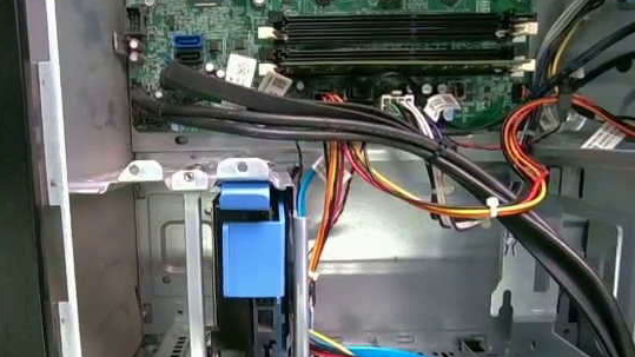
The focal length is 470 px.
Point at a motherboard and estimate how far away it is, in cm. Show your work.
Location: (366, 8)
Edges: (129, 21), (531, 21)
Size in pixels = 531 - 129 = 402 px
Actual size ~ 23.4 cm
Distance = focal length * actual size / size in pixels = 470 * 23.4 / 402 = 27.4 cm
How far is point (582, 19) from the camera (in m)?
0.274
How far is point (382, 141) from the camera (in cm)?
23.1
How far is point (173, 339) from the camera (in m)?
0.301
